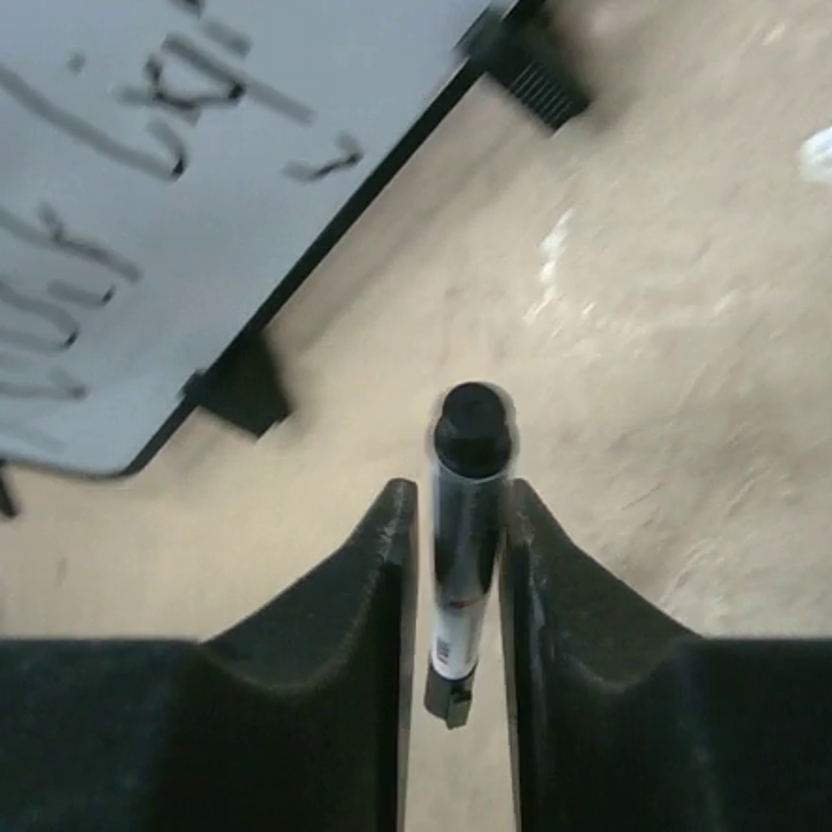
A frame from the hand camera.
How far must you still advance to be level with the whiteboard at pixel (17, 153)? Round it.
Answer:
It's 10 cm.
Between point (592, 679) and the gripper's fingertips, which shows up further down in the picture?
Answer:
In the picture, point (592, 679) appears further down.
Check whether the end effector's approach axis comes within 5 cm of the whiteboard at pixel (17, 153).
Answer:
no
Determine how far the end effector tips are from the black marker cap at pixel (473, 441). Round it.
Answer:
My estimate: 5 cm.
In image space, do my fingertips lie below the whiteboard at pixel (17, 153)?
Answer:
Yes.
